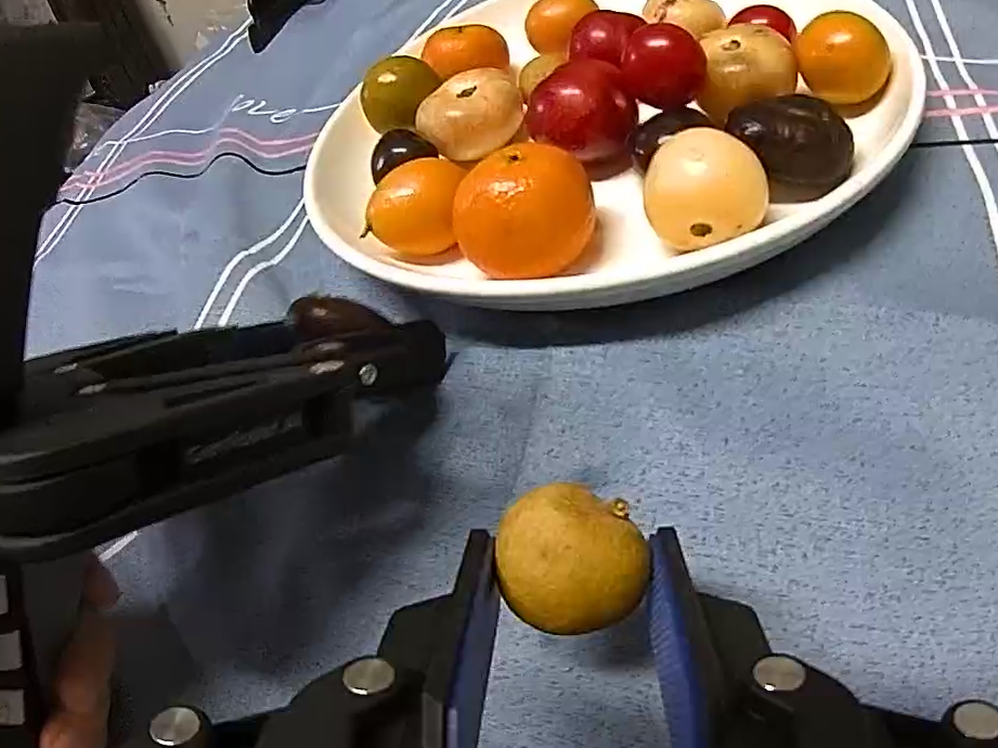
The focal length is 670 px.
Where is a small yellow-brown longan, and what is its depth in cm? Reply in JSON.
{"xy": [573, 557], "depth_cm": 10.5}
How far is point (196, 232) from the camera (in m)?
0.300
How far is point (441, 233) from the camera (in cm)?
22.1
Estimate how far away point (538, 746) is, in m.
0.135
